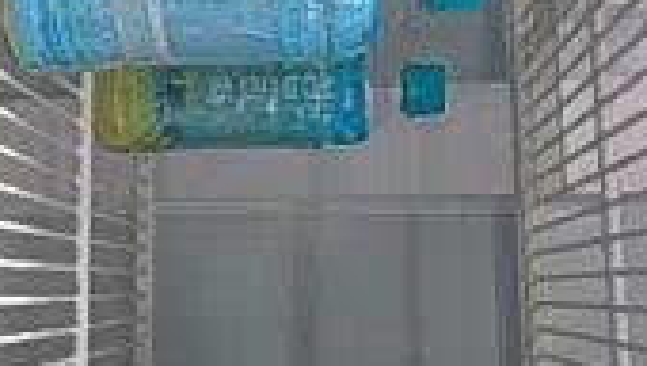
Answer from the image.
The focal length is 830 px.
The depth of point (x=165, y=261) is 63.1cm.
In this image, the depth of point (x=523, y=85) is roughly 62.6cm.
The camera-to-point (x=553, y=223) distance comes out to 57.2cm.
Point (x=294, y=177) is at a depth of 63.6cm.
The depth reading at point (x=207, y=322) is 62.7cm.
